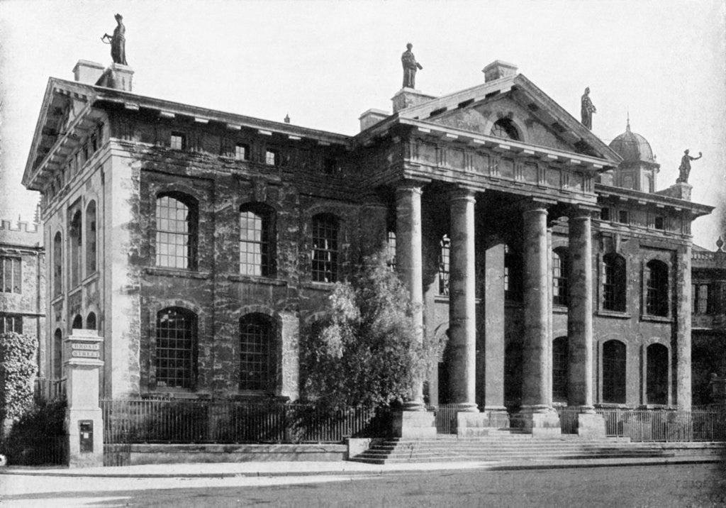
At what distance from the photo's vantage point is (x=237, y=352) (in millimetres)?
28516

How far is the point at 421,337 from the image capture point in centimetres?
2802

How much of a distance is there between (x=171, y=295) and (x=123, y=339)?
208cm

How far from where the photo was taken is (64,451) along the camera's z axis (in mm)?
23203

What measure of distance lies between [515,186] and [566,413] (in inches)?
325

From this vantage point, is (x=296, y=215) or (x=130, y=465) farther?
(x=296, y=215)

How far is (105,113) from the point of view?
2700 cm

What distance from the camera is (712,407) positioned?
1497 inches

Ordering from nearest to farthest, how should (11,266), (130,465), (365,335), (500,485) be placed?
(500,485)
(130,465)
(365,335)
(11,266)

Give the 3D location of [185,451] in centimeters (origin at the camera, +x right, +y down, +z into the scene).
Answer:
(-472, 525, 2344)

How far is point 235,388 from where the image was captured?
28297 millimetres

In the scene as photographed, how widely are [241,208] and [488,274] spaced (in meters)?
9.93

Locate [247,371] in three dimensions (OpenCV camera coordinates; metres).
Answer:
(-3.79, 3.86, 29.02)

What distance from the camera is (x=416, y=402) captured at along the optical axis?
1083 inches

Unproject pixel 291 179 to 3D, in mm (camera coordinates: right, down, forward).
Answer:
(-2441, -2537, 29906)

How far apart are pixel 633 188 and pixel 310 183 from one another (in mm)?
36198

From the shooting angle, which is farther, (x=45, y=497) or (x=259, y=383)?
(x=259, y=383)

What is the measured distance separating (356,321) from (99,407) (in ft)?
25.9

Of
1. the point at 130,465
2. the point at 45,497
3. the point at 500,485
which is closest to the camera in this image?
the point at 45,497

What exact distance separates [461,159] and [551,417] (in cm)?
936

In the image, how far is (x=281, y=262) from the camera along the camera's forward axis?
2962 cm

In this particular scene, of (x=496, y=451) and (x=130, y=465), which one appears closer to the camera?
(x=130, y=465)

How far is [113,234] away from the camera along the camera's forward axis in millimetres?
26906
